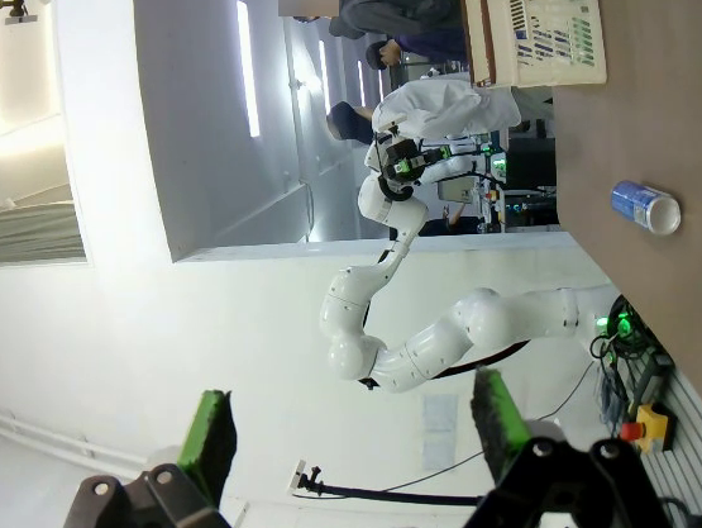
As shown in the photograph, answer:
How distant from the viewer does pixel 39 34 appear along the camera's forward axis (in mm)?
2434

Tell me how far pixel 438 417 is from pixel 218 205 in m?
1.82

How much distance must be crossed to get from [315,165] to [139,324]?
2645 mm

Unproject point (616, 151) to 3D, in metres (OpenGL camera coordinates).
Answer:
(0.434, 0.184, -0.640)

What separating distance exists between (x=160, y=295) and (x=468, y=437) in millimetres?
1867

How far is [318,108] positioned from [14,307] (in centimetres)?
347.9

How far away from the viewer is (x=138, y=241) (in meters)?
2.26

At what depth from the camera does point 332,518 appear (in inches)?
106.00

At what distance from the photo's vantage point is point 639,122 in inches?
21.13

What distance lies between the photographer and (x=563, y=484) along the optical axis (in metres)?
0.10

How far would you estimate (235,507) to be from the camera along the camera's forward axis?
2.85m

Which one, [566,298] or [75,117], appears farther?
[75,117]

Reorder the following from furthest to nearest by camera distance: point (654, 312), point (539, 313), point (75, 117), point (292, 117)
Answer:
point (292, 117) → point (75, 117) → point (539, 313) → point (654, 312)

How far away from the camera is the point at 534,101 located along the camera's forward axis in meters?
1.87

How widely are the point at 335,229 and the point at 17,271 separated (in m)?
3.33

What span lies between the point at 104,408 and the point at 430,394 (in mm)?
2276

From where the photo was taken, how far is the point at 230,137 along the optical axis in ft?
9.61

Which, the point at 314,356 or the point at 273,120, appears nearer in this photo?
the point at 314,356

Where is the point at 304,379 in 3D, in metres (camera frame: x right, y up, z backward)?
(-0.248, -0.608, -2.345)

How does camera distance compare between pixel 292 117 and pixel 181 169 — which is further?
pixel 292 117

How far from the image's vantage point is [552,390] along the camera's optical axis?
1941 mm

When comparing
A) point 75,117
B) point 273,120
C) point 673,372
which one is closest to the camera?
point 673,372

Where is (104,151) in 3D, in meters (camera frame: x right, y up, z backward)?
(-1.310, 0.593, -2.120)
